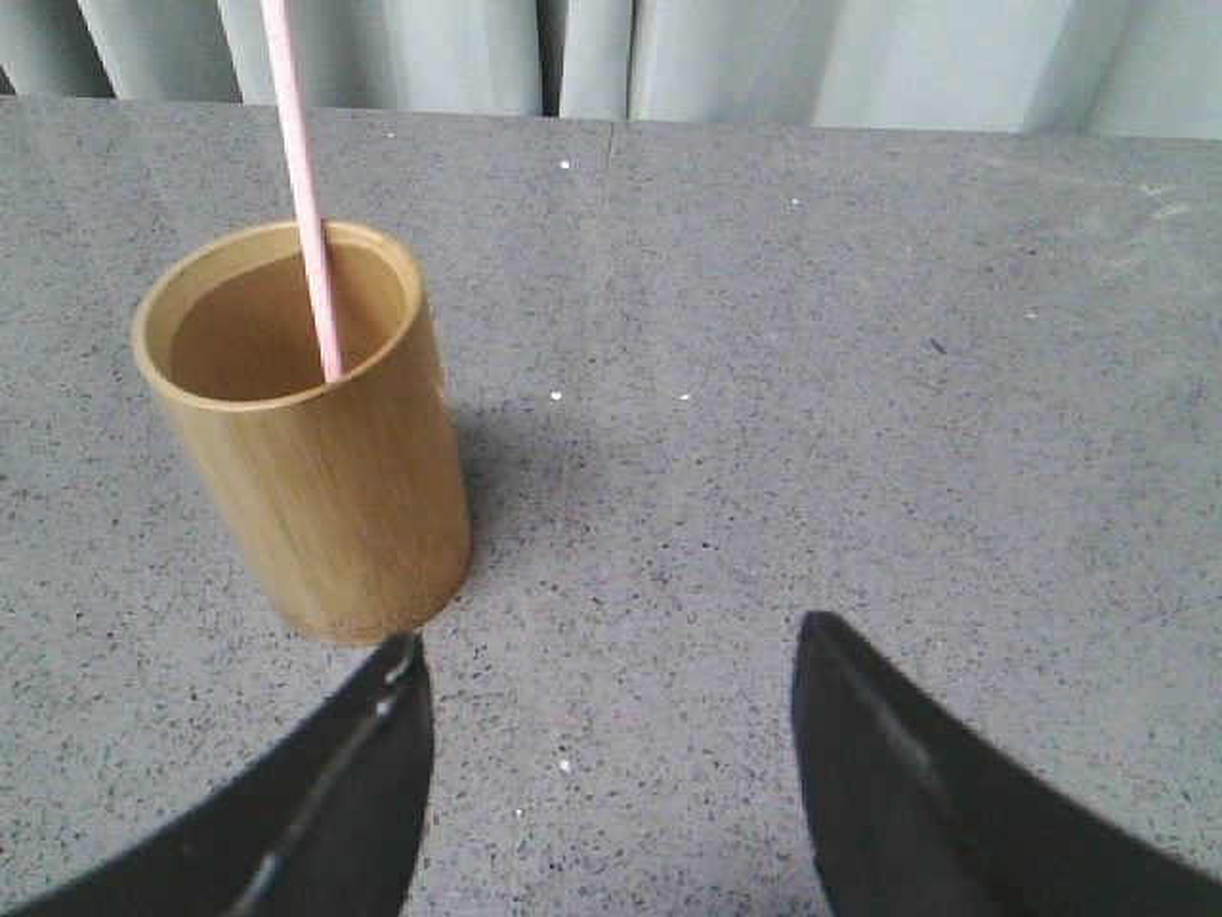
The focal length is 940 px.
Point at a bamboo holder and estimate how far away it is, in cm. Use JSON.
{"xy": [316, 449], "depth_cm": 25.5}
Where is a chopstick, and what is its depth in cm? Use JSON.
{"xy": [302, 182], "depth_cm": 28.2}
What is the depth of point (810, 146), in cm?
55.5
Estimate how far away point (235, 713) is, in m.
0.321
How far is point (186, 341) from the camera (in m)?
0.278
